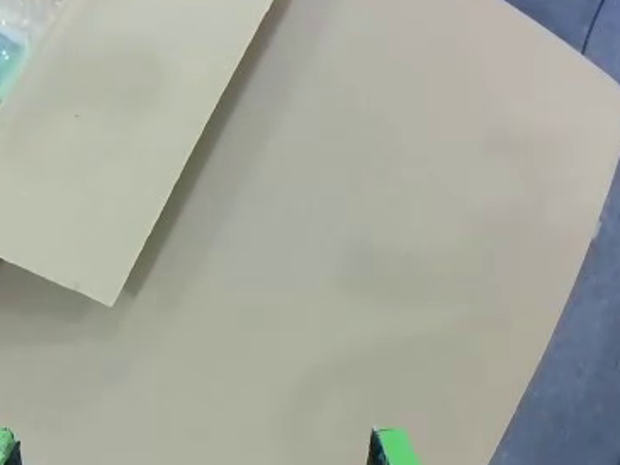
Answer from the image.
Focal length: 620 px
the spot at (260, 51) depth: 47.2cm
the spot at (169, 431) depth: 42.6cm
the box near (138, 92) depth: 39.2cm
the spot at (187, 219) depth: 44.6cm
